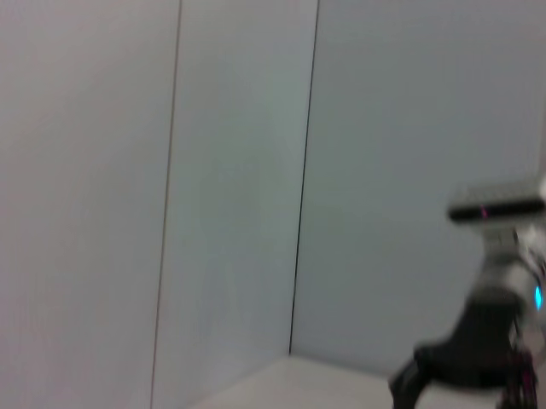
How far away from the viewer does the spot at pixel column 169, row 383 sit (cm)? 68
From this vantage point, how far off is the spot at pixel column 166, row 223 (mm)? 638
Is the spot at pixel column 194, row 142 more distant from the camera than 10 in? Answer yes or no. Yes
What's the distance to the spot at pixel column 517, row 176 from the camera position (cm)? 84
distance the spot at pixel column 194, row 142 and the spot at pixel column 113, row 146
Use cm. 14
